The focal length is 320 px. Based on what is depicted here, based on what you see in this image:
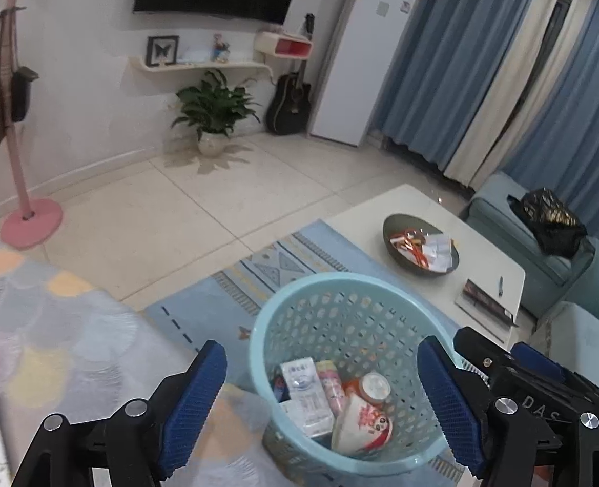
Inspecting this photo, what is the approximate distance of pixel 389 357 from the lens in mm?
453

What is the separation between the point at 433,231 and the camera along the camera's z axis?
986 mm

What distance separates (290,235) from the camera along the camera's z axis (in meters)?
0.875

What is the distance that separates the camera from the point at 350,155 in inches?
99.18

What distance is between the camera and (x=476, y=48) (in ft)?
6.151

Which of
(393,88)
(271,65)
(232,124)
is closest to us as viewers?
(232,124)

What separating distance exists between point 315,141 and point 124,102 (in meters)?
1.567

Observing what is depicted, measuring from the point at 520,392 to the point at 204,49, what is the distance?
2030 mm

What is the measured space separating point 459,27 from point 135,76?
7.781 feet

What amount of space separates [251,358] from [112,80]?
165.3cm

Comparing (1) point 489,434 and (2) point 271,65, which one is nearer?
(1) point 489,434

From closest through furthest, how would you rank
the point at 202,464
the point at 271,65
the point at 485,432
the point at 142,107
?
the point at 485,432, the point at 202,464, the point at 142,107, the point at 271,65

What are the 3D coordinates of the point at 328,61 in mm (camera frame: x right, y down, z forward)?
(206, -1476, 2248)

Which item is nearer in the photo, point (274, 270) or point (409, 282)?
point (274, 270)

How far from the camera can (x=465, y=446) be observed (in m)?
0.063

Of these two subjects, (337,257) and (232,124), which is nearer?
(337,257)

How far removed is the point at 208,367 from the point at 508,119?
270.5 cm

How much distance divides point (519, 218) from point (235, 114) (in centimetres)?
171.5

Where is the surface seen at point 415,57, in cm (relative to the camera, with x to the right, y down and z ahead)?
(94.5, -160.0, 220.6)

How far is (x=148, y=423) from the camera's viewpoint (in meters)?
0.067

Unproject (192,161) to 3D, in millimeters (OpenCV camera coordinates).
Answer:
(-666, -512, 1835)

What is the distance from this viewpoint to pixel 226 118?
173.1 cm

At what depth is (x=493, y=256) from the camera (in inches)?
43.47
